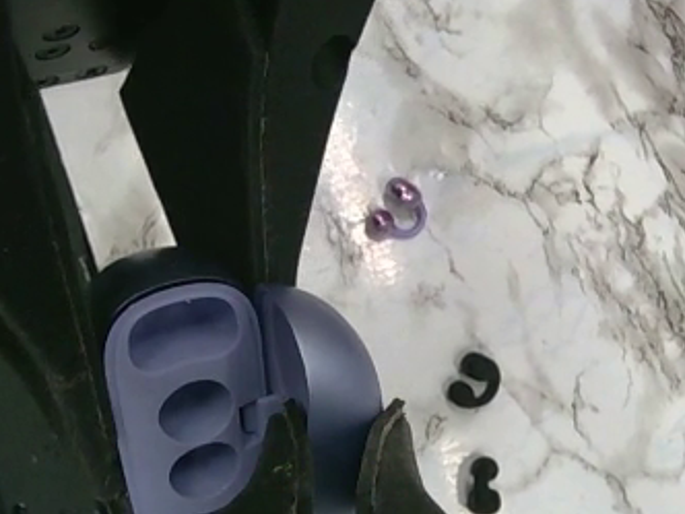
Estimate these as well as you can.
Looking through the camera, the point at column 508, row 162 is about 0.40 meters away.
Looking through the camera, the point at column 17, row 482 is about 0.36 meters away.
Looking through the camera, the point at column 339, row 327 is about 0.13 meters away.
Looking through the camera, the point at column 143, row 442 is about 0.14 meters away.
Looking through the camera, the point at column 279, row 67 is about 0.12 meters away.
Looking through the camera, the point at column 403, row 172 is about 0.39 meters away.
